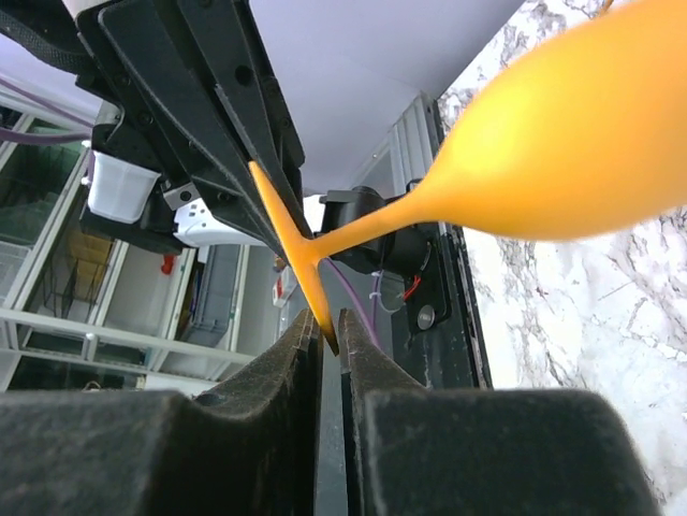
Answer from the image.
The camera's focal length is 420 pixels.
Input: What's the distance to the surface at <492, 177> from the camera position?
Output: Approx. 5.3 in
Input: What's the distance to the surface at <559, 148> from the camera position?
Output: Approx. 4.9 in
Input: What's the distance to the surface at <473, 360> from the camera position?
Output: Approx. 17.1 in
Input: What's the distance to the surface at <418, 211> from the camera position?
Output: Approx. 6.0 in
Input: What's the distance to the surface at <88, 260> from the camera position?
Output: Approx. 82.2 in
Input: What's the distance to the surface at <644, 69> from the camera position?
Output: Approx. 4.7 in
